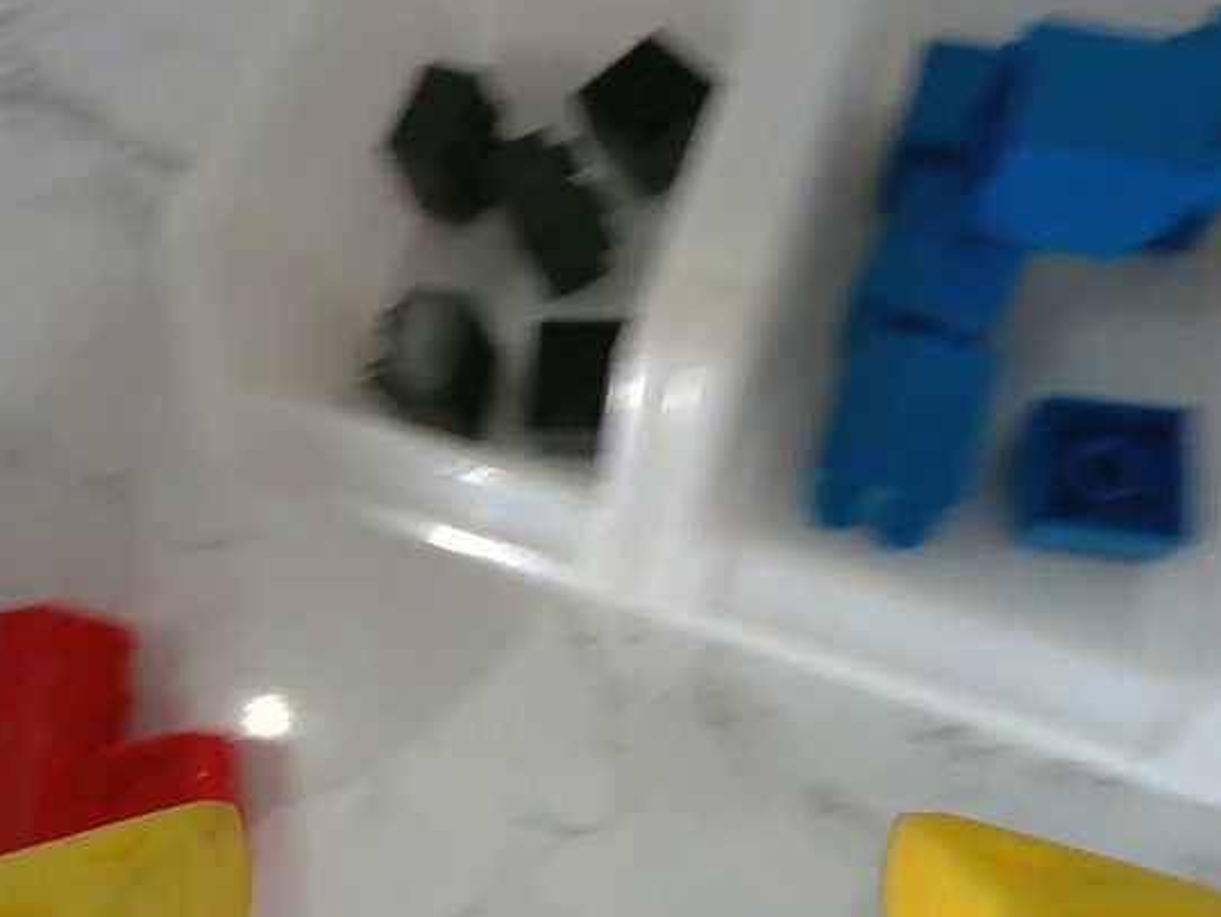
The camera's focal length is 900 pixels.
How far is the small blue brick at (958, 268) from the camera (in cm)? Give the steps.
Actual size ~ 3.2 cm
Edges: (884, 229), (1009, 295)
Size in pixels = sqrt((1009 - 884)**2 + (295 - 229)**2) = 141 px
Depth = focal length * actual size / size in pixels = 900 * 3.2 / 141 = 20.4 cm
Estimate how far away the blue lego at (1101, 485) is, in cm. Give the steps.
Actual size ~ 3.4 cm
Edges: (1101, 400), (1101, 554)
Size in pixels = 554 - 400 = 154 px
Depth = focal length * actual size / size in pixels = 900 * 3.4 / 154 = 19.9 cm
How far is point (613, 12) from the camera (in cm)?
25.9
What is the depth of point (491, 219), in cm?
27.1
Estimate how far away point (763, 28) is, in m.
0.182
